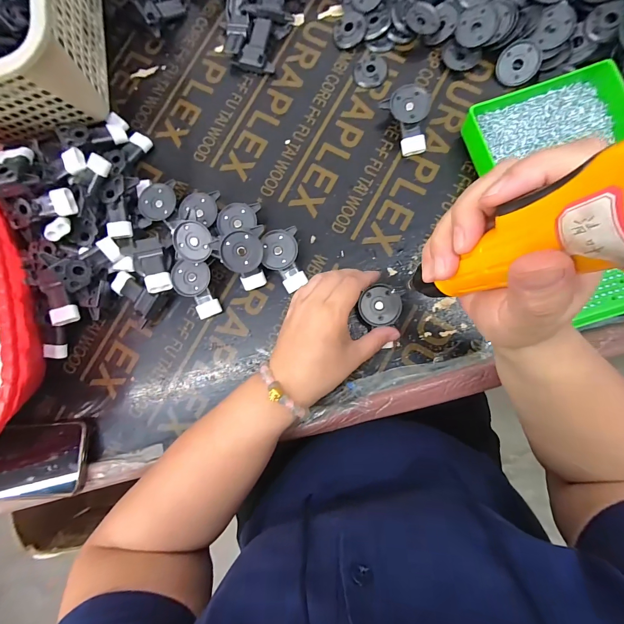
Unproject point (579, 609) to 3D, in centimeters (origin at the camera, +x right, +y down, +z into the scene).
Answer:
(13.7, 15.3, 16.0)

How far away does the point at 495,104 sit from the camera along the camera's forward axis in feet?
1.083

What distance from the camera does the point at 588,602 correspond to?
16.3 centimetres

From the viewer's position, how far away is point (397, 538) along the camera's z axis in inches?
8.36

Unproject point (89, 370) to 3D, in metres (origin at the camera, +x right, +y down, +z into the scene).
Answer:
(-0.262, 0.069, 0.365)

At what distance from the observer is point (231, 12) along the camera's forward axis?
39.3 centimetres

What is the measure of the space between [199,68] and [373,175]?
27.2 cm

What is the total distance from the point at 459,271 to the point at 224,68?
41.4 cm

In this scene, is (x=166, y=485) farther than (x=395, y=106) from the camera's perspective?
No

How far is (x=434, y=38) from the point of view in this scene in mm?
376

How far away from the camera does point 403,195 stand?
360 millimetres

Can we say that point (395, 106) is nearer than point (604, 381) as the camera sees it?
No

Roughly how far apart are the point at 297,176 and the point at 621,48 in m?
0.357

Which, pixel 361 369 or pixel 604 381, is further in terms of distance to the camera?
pixel 361 369

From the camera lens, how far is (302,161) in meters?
0.376

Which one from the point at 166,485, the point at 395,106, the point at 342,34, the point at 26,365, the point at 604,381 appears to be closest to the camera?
the point at 604,381

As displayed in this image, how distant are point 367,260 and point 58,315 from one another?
340 mm

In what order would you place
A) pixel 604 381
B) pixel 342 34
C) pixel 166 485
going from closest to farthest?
1. pixel 604 381
2. pixel 166 485
3. pixel 342 34

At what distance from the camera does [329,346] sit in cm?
27.1

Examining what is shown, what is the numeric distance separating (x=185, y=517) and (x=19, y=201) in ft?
1.143

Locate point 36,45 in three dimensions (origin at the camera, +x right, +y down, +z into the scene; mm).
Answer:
(-241, -232, 271)

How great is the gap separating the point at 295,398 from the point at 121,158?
347mm

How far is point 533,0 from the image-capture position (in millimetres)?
339
